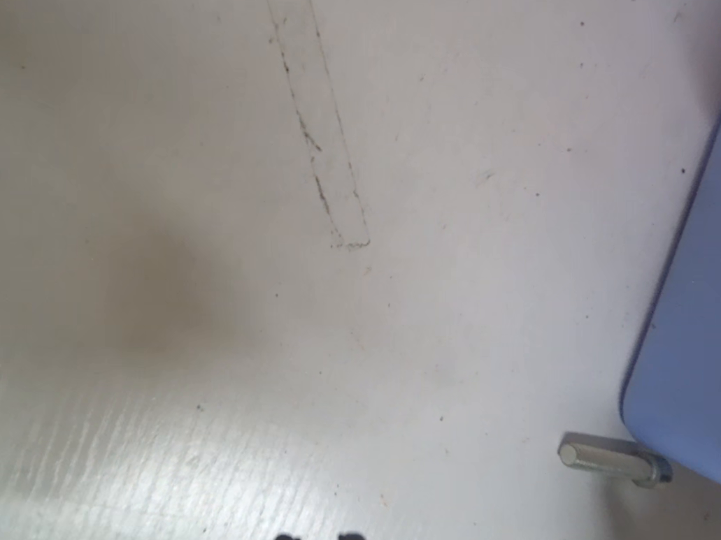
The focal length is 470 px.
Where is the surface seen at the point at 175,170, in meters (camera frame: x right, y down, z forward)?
(-0.047, -0.023, 0.117)

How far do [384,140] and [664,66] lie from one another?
129 millimetres

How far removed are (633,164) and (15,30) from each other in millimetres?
207

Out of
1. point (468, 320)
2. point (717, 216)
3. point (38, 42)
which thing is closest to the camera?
point (38, 42)

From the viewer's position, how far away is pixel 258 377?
0.133m

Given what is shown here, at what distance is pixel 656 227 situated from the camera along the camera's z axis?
0.209 m

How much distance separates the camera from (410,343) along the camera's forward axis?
15.7 centimetres

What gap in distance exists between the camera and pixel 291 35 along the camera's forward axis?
127mm

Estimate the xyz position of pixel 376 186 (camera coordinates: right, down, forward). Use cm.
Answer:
(0.4, -2.3, 14.4)

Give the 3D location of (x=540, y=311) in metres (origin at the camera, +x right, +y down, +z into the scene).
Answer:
(0.067, 0.016, 0.184)

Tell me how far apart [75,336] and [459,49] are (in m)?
0.135

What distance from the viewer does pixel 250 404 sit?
13.3 centimetres

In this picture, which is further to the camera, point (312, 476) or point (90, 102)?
point (312, 476)

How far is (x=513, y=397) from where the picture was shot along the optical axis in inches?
7.22

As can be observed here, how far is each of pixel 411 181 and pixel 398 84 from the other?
0.027 meters

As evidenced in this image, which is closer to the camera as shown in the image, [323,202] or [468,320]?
[323,202]

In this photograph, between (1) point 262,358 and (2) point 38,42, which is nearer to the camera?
(2) point 38,42

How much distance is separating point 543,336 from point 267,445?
4.45 inches

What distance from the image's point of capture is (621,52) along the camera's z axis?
186mm

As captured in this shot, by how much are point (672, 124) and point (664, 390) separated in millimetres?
101

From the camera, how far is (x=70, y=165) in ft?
0.345

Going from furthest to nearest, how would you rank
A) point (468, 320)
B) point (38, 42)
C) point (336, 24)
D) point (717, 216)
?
point (717, 216)
point (468, 320)
point (336, 24)
point (38, 42)

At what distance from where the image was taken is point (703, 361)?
7.32 inches
